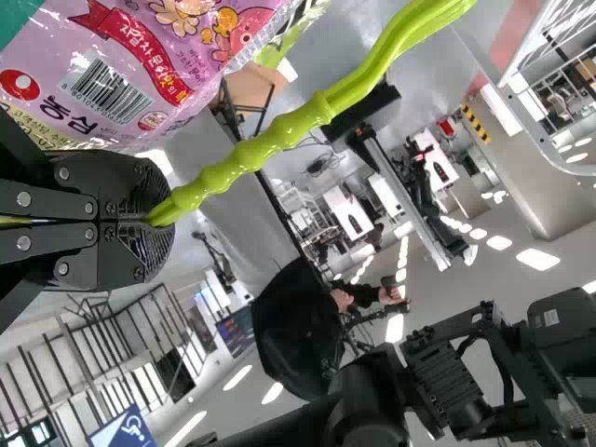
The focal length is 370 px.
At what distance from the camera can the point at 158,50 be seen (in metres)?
0.228

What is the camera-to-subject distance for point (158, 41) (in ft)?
0.739

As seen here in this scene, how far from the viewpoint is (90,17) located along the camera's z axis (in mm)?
204

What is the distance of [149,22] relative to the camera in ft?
0.717

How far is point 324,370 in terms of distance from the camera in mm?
1456

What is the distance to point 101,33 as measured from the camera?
20.8 centimetres

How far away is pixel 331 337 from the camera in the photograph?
1486 millimetres

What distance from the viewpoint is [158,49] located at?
228mm
